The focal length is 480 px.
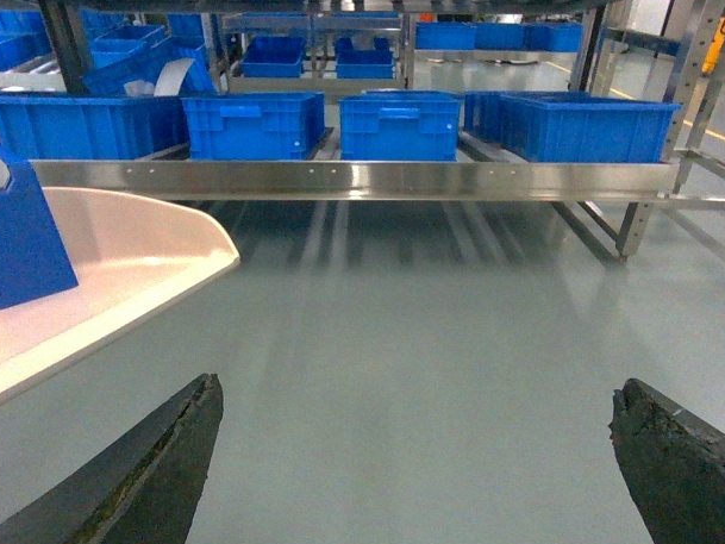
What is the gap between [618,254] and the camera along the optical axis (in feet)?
5.189

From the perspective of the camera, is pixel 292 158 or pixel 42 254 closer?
pixel 42 254

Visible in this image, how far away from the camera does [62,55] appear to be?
1.647 meters

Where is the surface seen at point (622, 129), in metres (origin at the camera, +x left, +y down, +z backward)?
(-0.689, -0.380, -1.254)

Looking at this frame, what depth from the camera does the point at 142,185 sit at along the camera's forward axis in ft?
4.050

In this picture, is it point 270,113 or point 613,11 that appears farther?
point 613,11

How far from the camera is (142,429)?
8.0 centimetres

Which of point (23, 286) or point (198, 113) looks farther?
point (198, 113)

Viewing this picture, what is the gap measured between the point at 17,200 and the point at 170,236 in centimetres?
8.2

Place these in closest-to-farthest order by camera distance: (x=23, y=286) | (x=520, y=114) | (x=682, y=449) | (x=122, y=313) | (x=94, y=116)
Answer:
(x=682, y=449)
(x=122, y=313)
(x=23, y=286)
(x=94, y=116)
(x=520, y=114)

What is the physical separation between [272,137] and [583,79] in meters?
1.338

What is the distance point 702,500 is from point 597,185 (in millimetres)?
1372

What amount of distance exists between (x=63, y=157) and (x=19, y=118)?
12.5cm

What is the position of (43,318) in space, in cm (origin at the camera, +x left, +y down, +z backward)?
(17.5, 2.6, -26.2)

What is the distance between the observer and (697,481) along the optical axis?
0.239 ft

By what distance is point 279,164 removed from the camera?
1228mm

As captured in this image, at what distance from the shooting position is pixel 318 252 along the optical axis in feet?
5.304

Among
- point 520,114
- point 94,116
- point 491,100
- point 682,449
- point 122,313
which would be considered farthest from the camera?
point 491,100

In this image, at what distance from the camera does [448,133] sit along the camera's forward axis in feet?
4.039

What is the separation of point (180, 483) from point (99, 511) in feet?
0.064

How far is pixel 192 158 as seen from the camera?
4.290 ft

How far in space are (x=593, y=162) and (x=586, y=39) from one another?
0.851 metres

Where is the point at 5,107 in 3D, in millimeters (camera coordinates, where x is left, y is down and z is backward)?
(882, -406, -1197)
